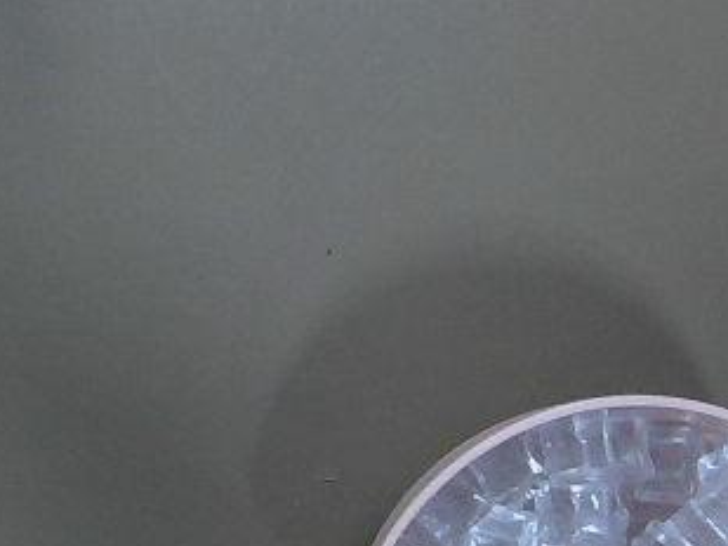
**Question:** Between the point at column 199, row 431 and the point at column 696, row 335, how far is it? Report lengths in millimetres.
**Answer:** 212 mm

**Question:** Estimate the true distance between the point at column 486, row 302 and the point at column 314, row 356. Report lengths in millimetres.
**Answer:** 75 mm

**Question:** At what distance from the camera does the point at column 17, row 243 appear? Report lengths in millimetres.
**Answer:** 427 mm

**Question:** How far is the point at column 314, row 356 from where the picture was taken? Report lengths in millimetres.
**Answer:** 448 mm

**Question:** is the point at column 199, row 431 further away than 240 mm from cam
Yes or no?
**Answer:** Yes

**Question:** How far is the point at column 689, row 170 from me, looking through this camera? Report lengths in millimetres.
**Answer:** 472 mm

